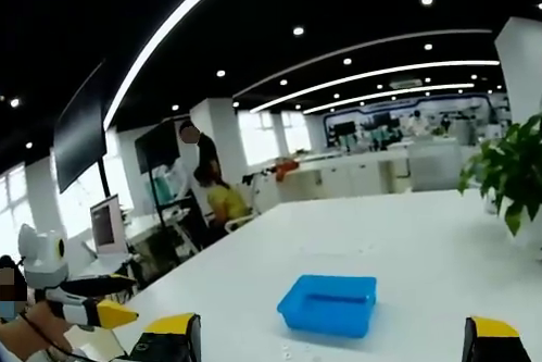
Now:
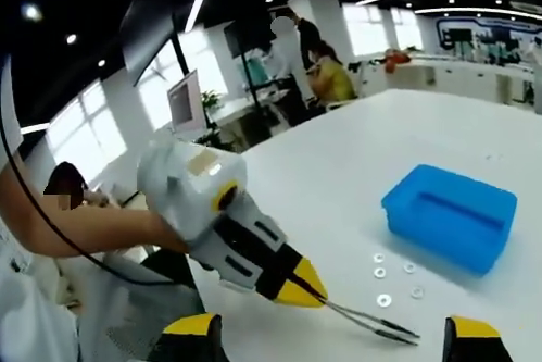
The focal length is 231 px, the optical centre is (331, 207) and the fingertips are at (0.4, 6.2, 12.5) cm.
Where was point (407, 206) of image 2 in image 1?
[298, 307]
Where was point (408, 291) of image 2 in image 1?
out of view
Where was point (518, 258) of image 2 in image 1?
[389, 319]
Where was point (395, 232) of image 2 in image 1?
[292, 326]
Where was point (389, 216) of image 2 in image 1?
[285, 317]
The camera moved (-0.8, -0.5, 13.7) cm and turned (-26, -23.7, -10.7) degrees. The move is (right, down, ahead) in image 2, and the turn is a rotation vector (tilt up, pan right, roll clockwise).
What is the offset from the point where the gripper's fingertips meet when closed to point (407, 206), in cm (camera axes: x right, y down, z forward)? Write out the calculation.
Same point in image 1: (298, 307)
Lens distortion: too large to triangulate
Depth ~ 34.4 cm
Right of the camera ~ 11.9 cm
Down from the camera ~ -0.2 cm
Offset = (right, down, depth) - fingertips = (11.9, -0.2, 34.4) - (0.4, 6.2, 12.5) = (11.5, -6.4, 21.9) cm
Between the fingers? no
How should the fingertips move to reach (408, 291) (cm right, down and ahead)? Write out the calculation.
Same point in image 1: out of view, so can't triangulate
Depth ~ 24.3 cm
Right of the camera ~ 9.0 cm
Down from the camera ~ 9.8 cm
Offset = (right, down, depth) - fingertips = (9.0, 9.8, 24.3) - (0.4, 6.2, 12.5) = (8.6, 3.6, 11.8) cm
Between the fingers? no
